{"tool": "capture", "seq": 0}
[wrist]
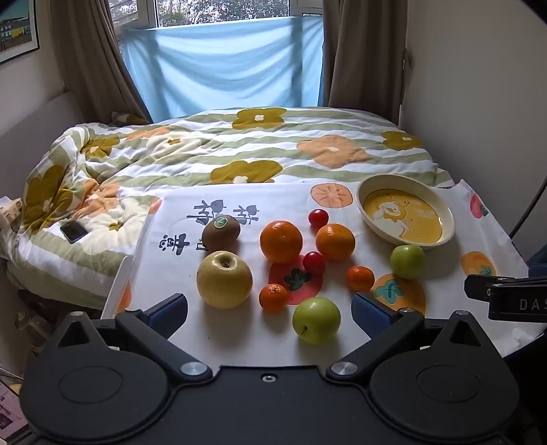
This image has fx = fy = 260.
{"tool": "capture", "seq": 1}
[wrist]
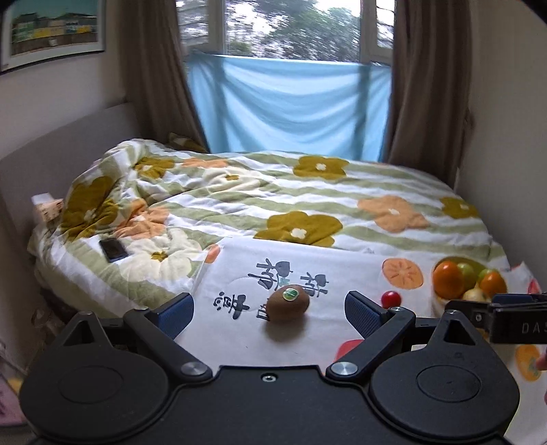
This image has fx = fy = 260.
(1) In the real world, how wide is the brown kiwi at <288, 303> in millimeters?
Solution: 63 mm
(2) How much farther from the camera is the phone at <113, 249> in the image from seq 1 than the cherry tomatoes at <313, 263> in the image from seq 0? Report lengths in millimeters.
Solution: 418 mm
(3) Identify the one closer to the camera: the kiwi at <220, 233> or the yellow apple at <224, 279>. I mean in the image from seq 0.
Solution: the yellow apple
